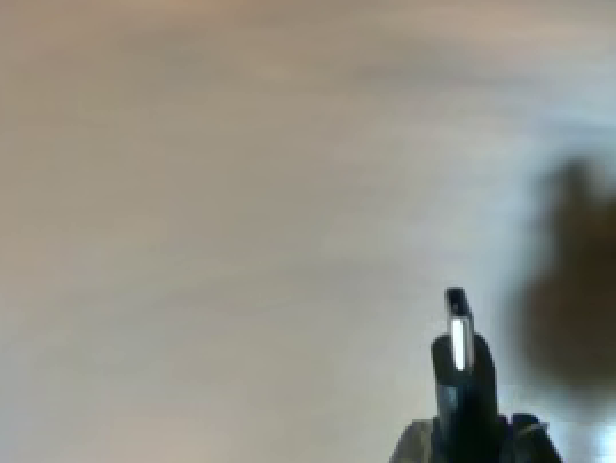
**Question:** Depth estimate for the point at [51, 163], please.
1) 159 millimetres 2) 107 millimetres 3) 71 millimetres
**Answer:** 1)

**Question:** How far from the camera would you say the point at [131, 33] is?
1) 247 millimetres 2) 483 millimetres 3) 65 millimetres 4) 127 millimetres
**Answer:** 4)

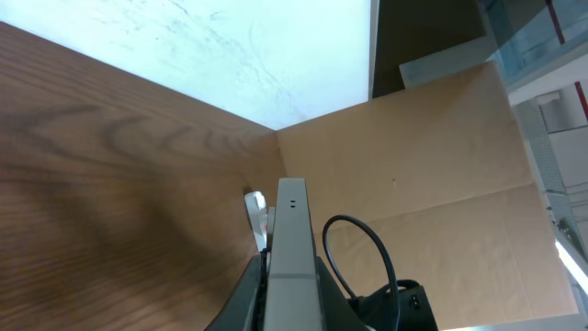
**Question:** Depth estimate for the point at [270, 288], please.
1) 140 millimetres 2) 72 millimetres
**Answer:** 2)

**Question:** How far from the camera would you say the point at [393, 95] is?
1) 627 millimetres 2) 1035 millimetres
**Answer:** 2)

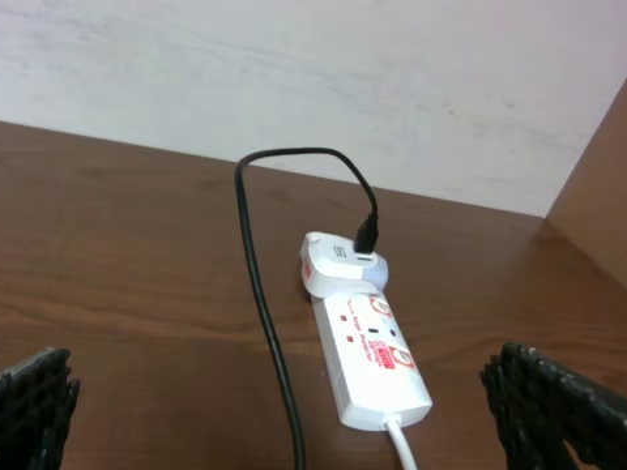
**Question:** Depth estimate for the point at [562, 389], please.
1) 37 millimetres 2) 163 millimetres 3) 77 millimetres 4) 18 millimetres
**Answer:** 3)

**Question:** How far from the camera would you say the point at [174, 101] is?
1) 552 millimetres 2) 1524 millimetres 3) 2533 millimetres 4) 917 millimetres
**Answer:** 1)

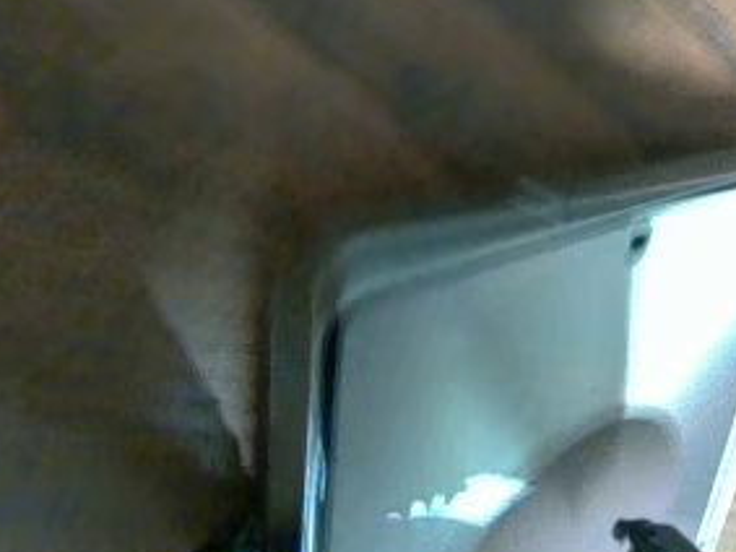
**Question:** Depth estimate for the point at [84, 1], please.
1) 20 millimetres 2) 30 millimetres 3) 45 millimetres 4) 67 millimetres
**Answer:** 4)

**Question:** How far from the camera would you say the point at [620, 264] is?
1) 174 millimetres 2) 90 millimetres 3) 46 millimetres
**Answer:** 2)

